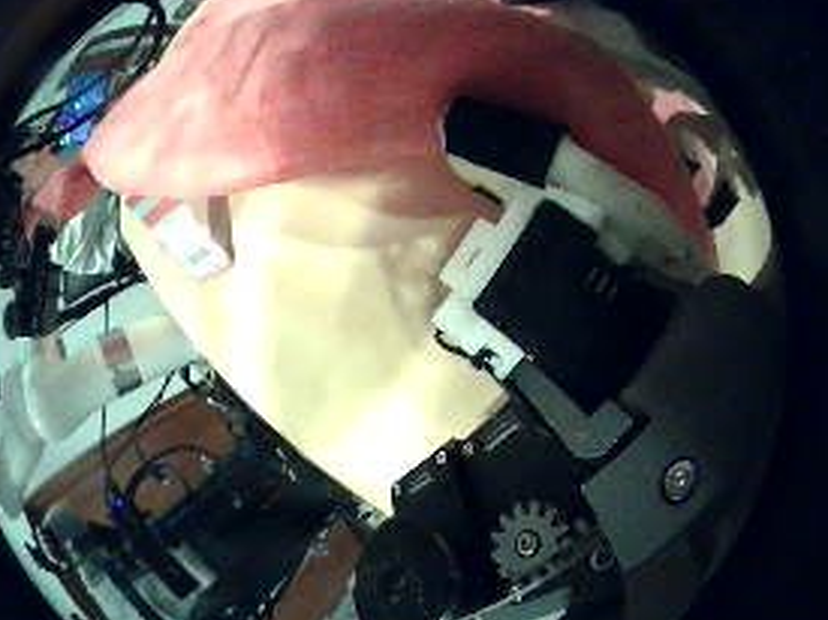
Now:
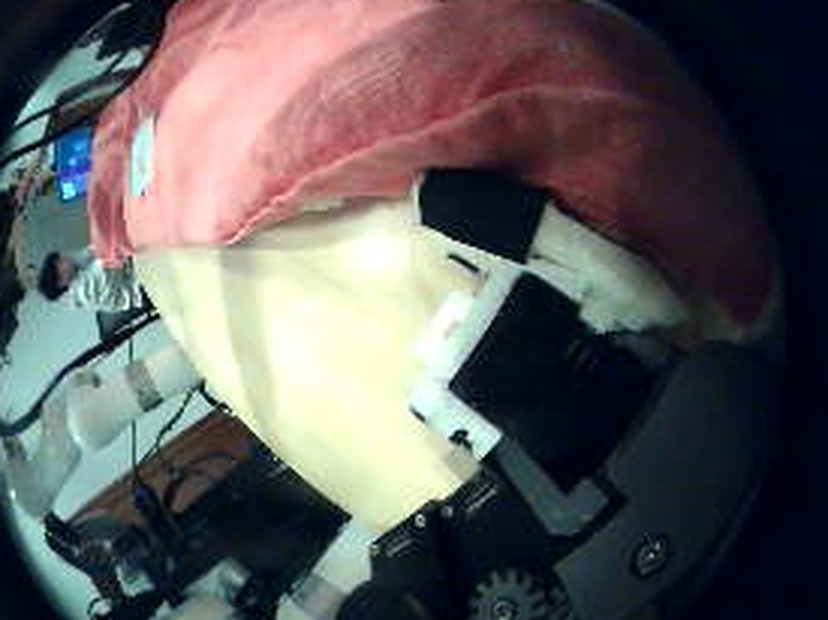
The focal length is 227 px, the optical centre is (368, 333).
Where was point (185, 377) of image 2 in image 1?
[171, 354]
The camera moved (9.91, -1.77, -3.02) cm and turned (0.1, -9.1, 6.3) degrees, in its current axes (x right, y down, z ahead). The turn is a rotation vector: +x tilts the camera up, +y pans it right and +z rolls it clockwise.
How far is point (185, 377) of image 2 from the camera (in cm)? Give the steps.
Same point in image 1: (171, 354)
Lens distortion: too large to triangulate
Depth ≈ 34.9 cm
